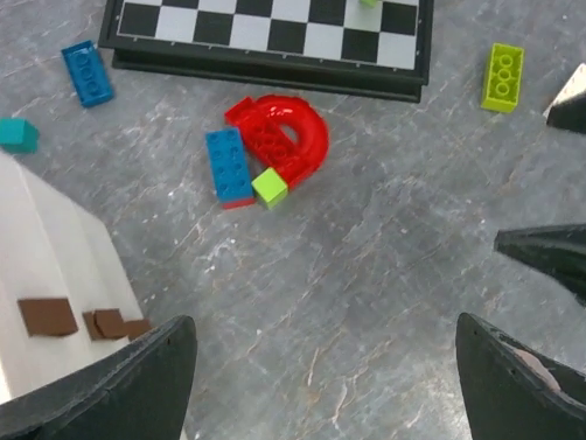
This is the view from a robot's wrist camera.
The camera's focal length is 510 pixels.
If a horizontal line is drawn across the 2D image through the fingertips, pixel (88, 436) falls below it.
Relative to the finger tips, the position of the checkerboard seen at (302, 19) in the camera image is higher.
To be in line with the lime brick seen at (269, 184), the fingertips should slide 5 cm to the left.
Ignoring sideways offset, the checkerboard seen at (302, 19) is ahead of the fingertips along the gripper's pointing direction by 41 cm.
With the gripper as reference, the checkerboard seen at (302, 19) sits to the left.
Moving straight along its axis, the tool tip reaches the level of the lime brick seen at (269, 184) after 27 cm.
